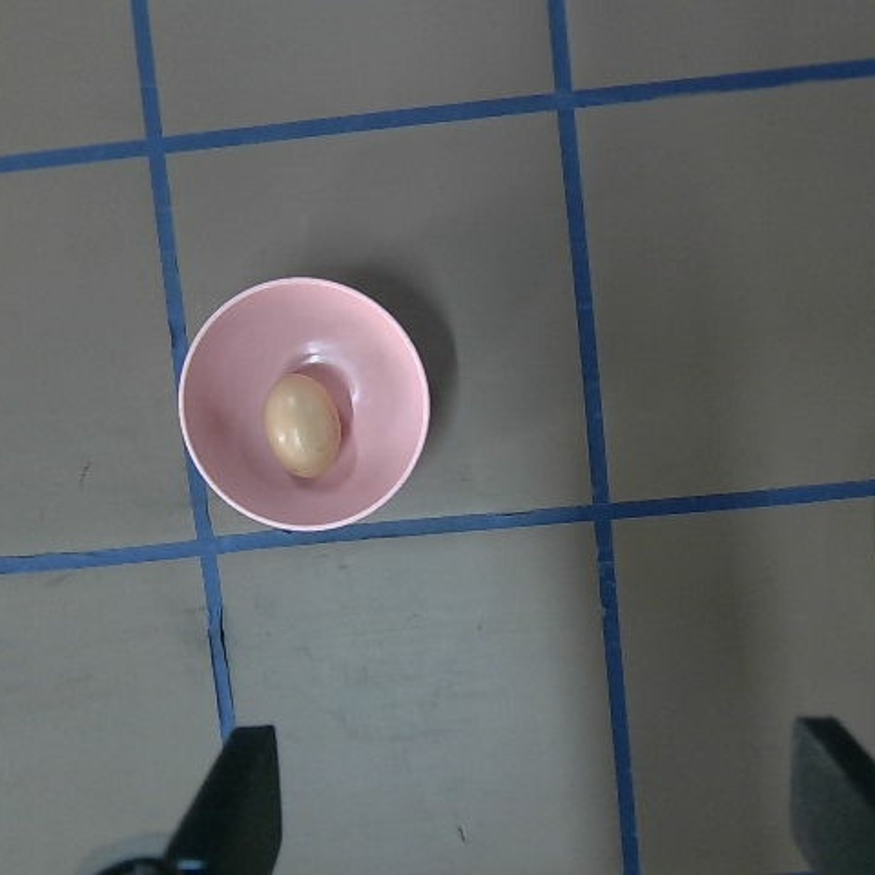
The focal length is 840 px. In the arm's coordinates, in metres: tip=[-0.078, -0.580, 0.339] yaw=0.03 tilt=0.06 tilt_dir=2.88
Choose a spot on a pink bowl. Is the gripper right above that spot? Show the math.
Pink bowl: pixel (385, 349)
Where the gripper would land: (517, 485)
Error right in the image ≈ -0.074 m
Error up in the image ≈ 0.080 m
Image right, in the arm's axes = (cos(yaw), sin(yaw)) = (cos(0.03), sin(0.03)) = (1.000, 0.030)
Image up, in the arm's axes = (-sin(yaw), cos(yaw)) = (-0.030, 1.000)
Move = error right × image right + error up × image up = -0.074 × (1.000, 0.030) + 0.080 × (-0.030, 1.000) = (-0.076, 0.078) m
New position = tip + move = (-0.078, -0.580) + (-0.076, 0.078) = (-0.154, -0.502) m
Length of the move = √((-0.076)² + 0.078²) = 0.109 m
Lined up (within 0.02 m)? 0.109 ≥ 0.02, so no
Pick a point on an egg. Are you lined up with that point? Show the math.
Egg: pixel (303, 425)
Where the gripper would land: (517, 485)
Error right in the image ≈ -0.119 m
Error up in the image ≈ 0.039 m
Image right, in the arm's axes = (cos(yaw), sin(yaw)) = (cos(0.03), sin(0.03)) = (1.000, 0.030)
Image up, in the arm's axes = (-sin(yaw), cos(yaw)) = (-0.030, 1.000)
Move = error right × image right + error up × image up = -0.119 × (1.000, 0.030) + 0.039 × (-0.030, 1.000) = (-0.120, 0.035) m
New position = tip + move = (-0.078, -0.580) + (-0.120, 0.035) = (-0.198, -0.545) m
Length of the move = √((-0.120)² + 0.035²) = 0.125 m
Lined up (within 0.02 m)? 0.125 ≥ 0.02, so no
